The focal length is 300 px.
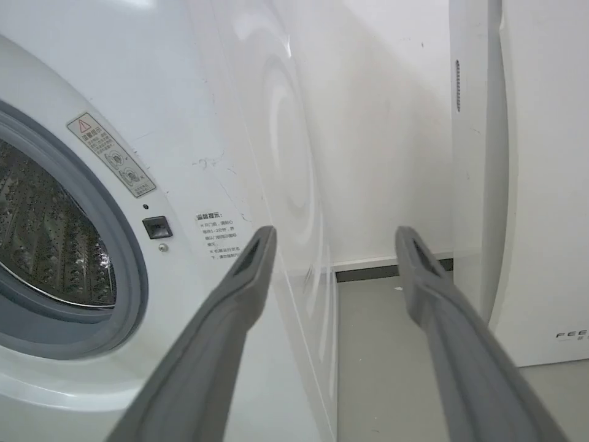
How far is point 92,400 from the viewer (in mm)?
448

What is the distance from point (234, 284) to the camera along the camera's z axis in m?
0.087

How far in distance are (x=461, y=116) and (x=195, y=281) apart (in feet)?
1.534

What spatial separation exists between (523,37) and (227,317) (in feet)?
1.372

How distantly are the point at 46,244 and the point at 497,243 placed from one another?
80.1 cm

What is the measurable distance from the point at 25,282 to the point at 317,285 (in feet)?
1.521

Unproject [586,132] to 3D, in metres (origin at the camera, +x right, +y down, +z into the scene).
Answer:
(0.358, -0.109, 0.322)

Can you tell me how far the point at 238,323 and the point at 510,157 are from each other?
0.431 meters

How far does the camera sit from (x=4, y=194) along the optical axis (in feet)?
1.730

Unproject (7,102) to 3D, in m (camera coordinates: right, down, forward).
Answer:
(-0.246, -0.101, 0.275)

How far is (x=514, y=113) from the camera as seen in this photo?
0.340 meters

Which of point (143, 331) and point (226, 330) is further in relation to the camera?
point (143, 331)

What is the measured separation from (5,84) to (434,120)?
0.711 m

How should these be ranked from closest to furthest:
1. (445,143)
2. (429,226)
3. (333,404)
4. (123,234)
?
(123,234), (333,404), (445,143), (429,226)

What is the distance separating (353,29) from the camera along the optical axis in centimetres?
62.8

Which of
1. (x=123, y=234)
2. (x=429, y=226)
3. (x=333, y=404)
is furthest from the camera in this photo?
(x=429, y=226)

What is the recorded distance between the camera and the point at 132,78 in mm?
229

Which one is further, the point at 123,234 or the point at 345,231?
the point at 345,231

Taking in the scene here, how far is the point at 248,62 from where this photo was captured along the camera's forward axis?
0.325 meters

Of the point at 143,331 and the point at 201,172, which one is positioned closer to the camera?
the point at 201,172

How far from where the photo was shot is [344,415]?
0.570 m

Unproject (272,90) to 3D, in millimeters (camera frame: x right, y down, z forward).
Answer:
(-30, -177, 415)

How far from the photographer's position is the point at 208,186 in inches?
10.20
